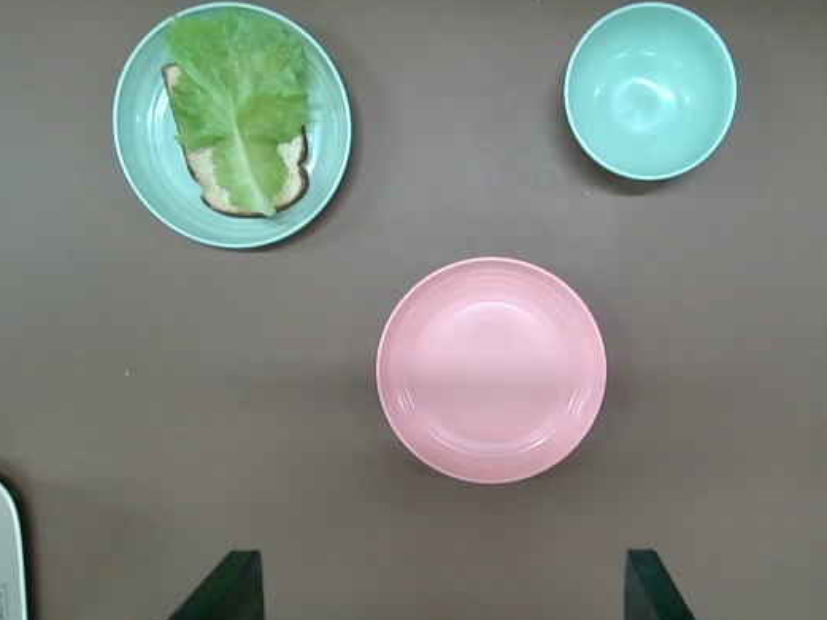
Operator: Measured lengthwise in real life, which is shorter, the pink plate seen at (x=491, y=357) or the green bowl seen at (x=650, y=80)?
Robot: the green bowl
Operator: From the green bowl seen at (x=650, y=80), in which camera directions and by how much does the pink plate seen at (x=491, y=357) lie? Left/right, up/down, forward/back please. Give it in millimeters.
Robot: 133mm to the left / 236mm down / 38mm forward
